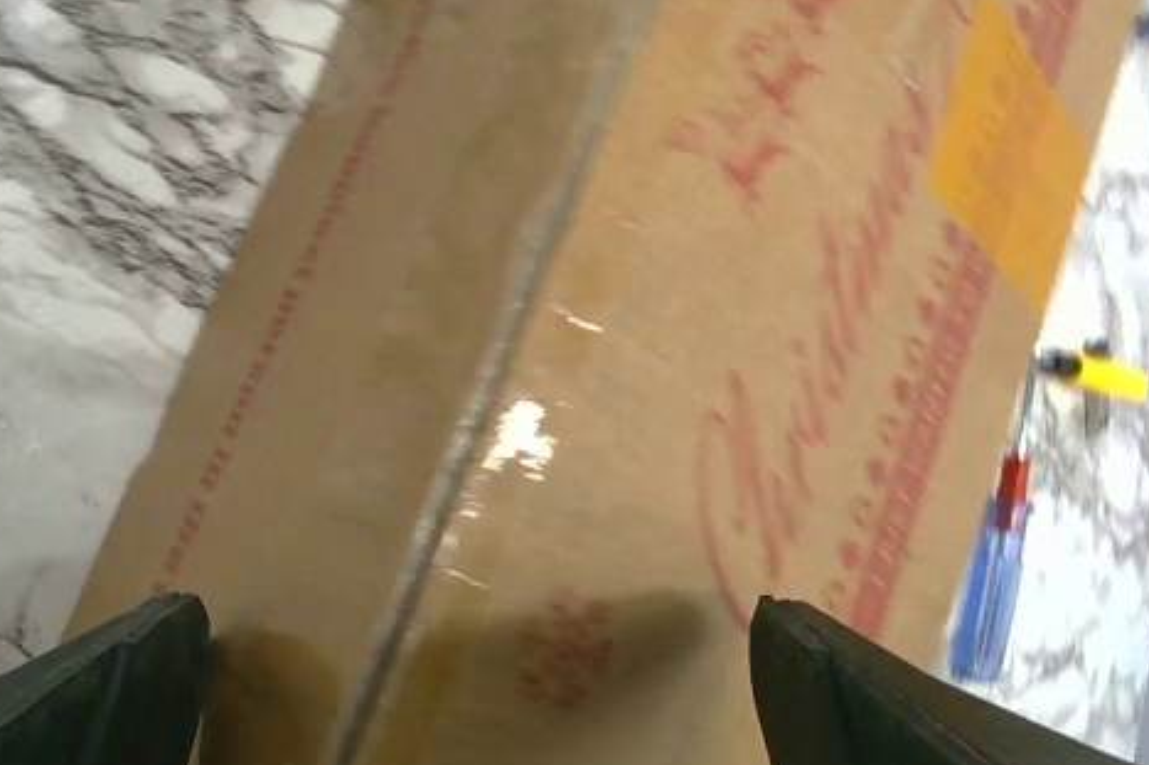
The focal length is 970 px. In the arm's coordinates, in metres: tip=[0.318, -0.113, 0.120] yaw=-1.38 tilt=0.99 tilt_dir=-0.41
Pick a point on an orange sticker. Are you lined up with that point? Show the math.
Orange sticker: at (1007, 131)
Going straight down, the gripper lands at: (479, 621)
Gap right in the image ≈ 0.115 m
Gap up in the image ≈ 0.088 m
Image right, in the arm's axes = (cos(yaw), sin(yaw)) = (cos(-1.38), sin(-1.38)) = (0.190, -0.982)
Image up, in the arm's axes = (-sin(yaw), cos(yaw)) = (0.982, 0.190)
Move = gap right × image right + gap up × image up = 0.115 × (0.190, -0.982) + 0.088 × (0.982, 0.190) = (0.108, -0.096) m
Target = tip + move = (0.318, -0.113) + (0.108, -0.096) = (0.426, -0.209) m
Distance to move = √(0.108² + (-0.096)²) = 0.144 m
Lined up (within 0.02 m)? 0.144 ≥ 0.02, so no
